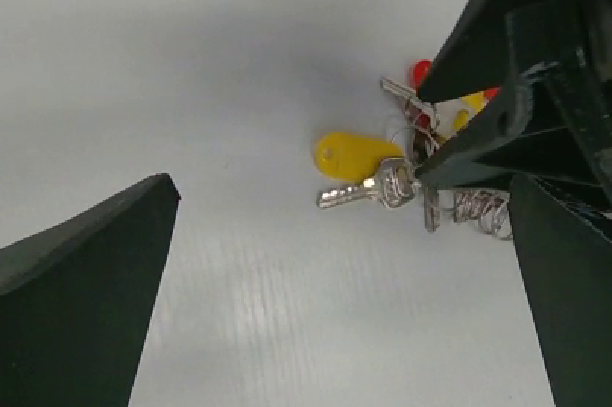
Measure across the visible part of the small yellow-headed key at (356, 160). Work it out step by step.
Real size ≈ 2.3 cm
Edges: (353, 181), (360, 136)
Size in pixels = √((360 − 353)² + (181 − 136)²) = 46 px
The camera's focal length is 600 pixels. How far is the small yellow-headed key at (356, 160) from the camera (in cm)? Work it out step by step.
Depth = focal length × real size / size in pixels = 600 × 2.3 / 46 = 30.0 cm
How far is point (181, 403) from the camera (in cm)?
22.7
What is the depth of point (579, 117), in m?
0.161
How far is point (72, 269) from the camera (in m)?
0.094
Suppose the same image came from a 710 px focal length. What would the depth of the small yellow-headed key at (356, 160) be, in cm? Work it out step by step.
Depth = focal length × real size / size in pixels = 710 × 2.3 / 46 = 35.5 cm
